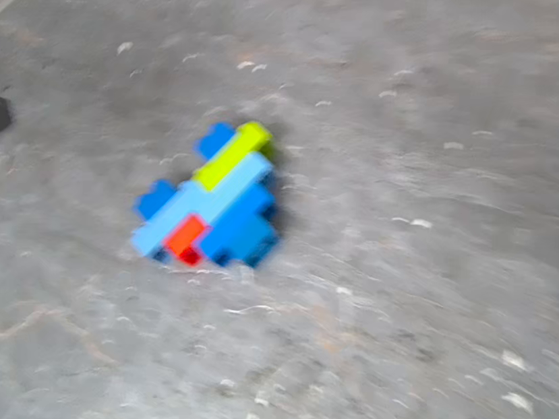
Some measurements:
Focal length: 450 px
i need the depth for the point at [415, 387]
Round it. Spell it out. thirty-two centimetres
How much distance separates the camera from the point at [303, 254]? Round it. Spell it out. thirty-seven centimetres
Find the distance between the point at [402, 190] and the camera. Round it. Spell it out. thirty-six centimetres
